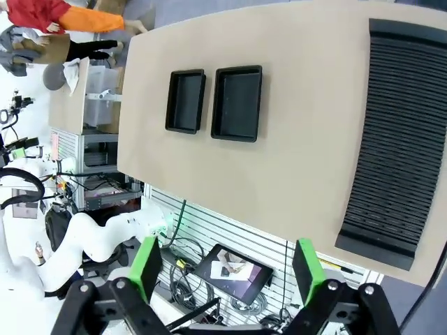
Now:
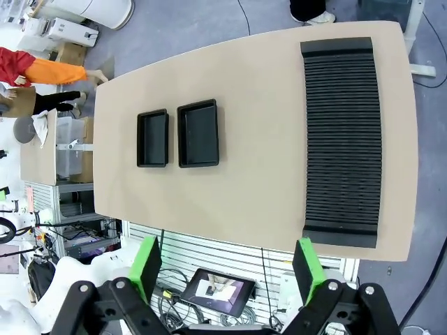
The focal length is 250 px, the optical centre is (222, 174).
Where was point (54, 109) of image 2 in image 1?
[87, 58]
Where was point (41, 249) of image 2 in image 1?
[61, 197]
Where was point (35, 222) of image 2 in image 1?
[57, 171]
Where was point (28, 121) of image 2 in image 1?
[59, 68]
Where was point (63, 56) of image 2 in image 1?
[101, 5]
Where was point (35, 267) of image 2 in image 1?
[52, 215]
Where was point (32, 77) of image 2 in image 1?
[66, 24]
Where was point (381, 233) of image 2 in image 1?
[418, 255]
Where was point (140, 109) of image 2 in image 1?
[175, 67]
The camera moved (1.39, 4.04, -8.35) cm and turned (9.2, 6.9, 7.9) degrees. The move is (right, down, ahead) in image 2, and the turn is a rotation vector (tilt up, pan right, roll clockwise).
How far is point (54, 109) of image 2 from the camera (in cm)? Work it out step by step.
Same point in image 1: (87, 58)
Lens distortion: too large to triangulate
Depth by eye ≈ 158.0 cm
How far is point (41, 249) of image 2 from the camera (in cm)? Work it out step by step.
Same point in image 1: (61, 197)
Lens distortion: too large to triangulate
Depth by eye ≈ 175.8 cm
